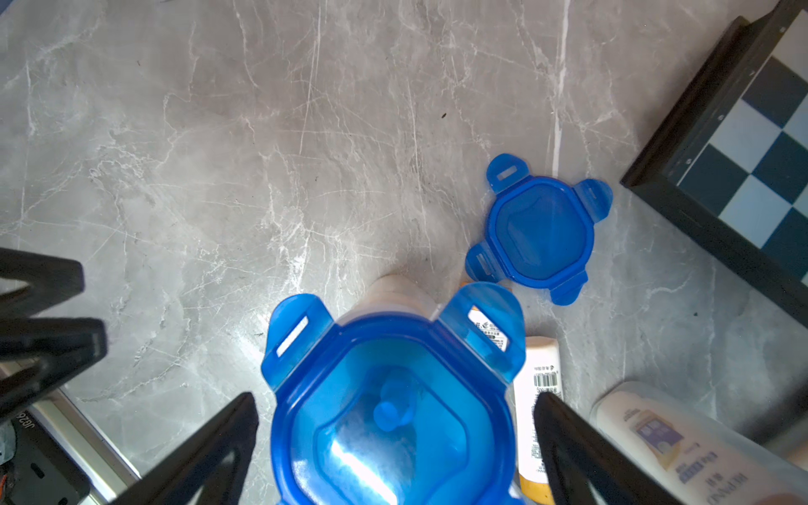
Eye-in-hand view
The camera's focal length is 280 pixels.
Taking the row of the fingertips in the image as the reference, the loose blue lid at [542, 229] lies above it.
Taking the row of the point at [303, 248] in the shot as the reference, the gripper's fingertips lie below it.
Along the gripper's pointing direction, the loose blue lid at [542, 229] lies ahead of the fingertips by 15.1 centimetres.
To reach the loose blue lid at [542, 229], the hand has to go right.
